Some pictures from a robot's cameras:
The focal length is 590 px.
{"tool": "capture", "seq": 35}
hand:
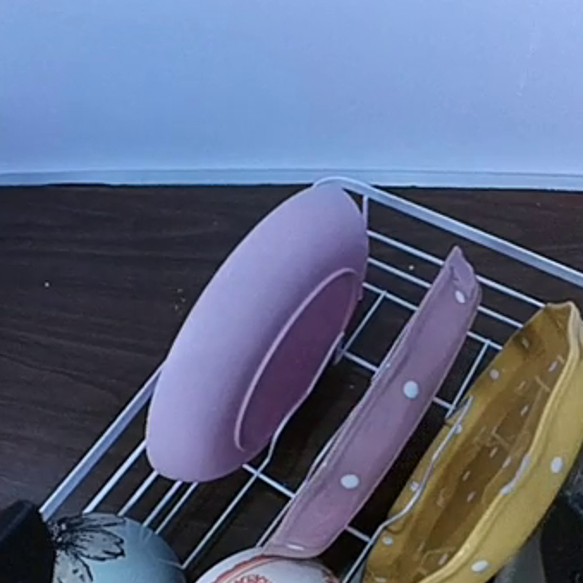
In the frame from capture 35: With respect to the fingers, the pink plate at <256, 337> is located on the left.
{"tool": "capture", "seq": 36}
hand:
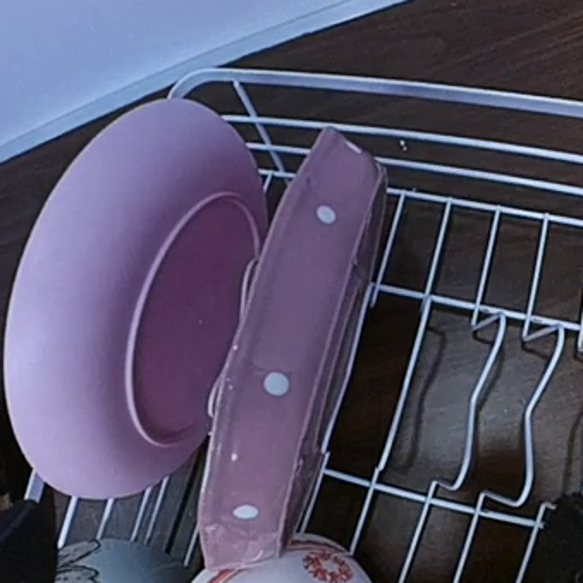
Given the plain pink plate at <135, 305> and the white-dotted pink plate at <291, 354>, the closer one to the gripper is the white-dotted pink plate.
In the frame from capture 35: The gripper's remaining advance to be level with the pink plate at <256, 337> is 6.2 inches.
